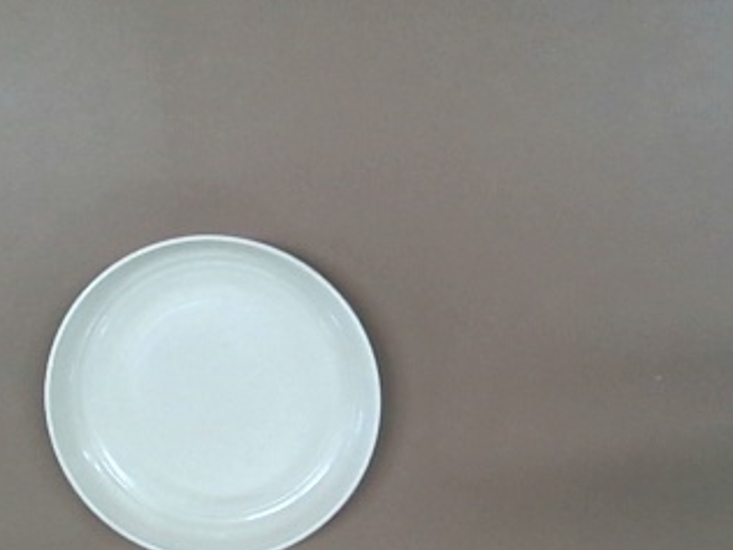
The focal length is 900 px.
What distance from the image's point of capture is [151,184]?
537 millimetres

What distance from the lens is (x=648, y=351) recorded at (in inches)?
21.88

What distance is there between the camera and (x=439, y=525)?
0.56m

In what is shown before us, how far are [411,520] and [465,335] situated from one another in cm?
12.3

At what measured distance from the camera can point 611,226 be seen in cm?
54.8

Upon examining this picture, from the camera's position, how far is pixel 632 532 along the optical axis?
22.26 inches

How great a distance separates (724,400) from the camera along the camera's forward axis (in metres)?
0.56

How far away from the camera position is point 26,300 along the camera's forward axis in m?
0.54

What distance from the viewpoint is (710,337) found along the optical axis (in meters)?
0.56

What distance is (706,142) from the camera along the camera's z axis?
21.48 inches

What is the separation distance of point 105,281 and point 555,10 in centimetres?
30.4

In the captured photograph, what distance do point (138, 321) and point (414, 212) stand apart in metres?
0.18

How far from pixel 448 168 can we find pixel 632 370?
0.17 metres

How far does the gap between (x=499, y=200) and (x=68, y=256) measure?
26.2cm

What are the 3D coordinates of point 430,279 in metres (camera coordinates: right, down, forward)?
(0.038, 0.004, 0.547)

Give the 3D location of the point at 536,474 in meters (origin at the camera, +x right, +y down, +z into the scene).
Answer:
(0.106, 0.125, 0.560)

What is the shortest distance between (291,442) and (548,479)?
16.3 centimetres

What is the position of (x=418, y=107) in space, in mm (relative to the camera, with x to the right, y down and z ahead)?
(30, -97, 538)
